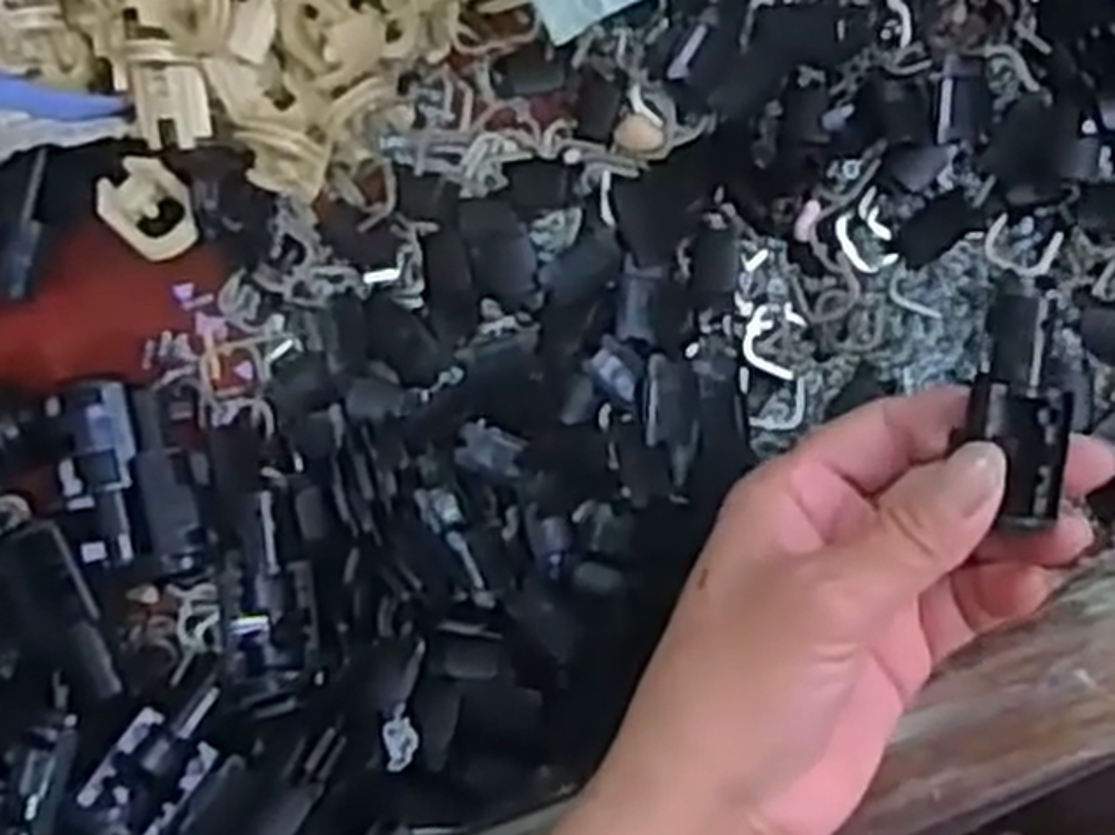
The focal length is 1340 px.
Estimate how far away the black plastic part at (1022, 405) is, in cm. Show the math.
Edges: (1036, 285), (998, 528)
Real size ≈ 5.7 cm
Apparent size = sqrt((1036 - 998)^2 + (528 - 285)^2) = 246 px
Distance from the camera = focal length * real size / apparent size = 1340 * 5.7 / 246 = 31.0 cm
